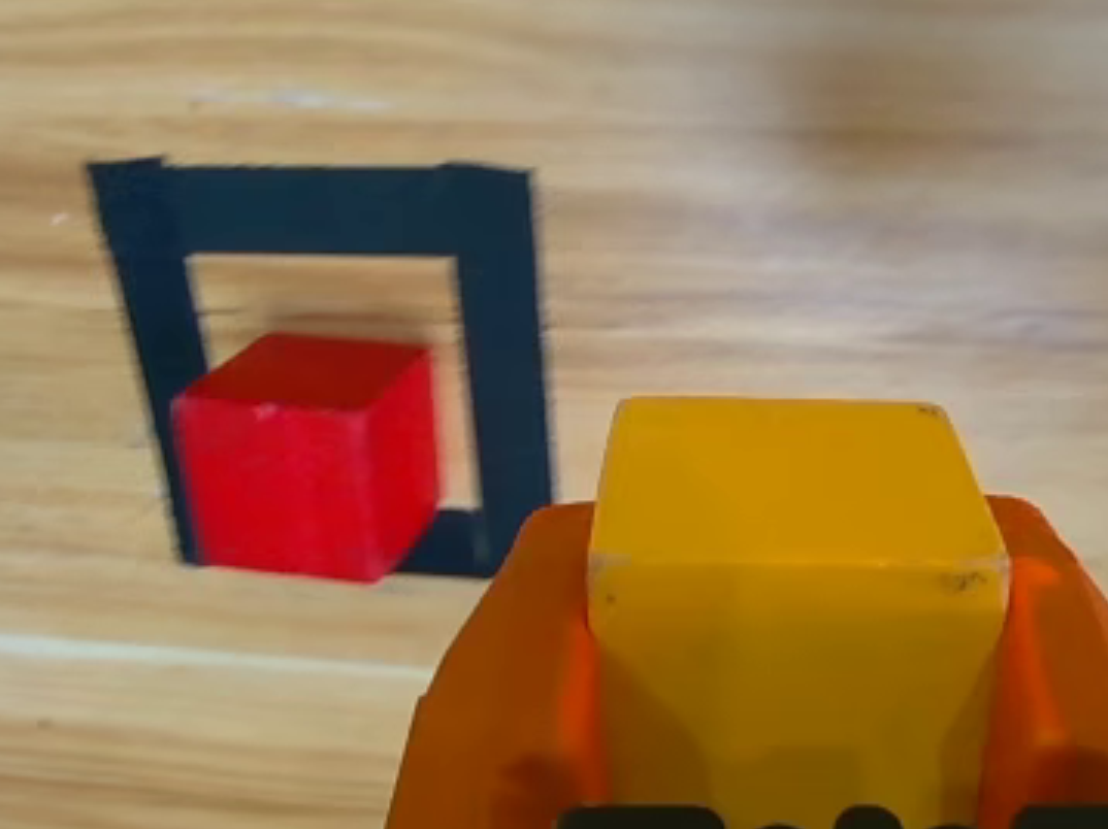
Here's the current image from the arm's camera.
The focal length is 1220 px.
Operator: If you read the image row by row starting at the top edge, which of the red cube near column 301, row 450 or the tape square comes up first?
Robot: the tape square
Operator: In the camera view, does sliding the tape square away from the red cube near column 301, row 450 mean moving it right or left?
Robot: right
Operator: Seen from in front of a backlit sign showing this photo, does the red cube near column 301, row 450 appear to the left or right of the tape square?
Robot: left
Operator: Moving your eyes upward from the bottom of the picture, which do you hit first: the red cube near column 301, row 450 or the tape square?
Robot: the red cube
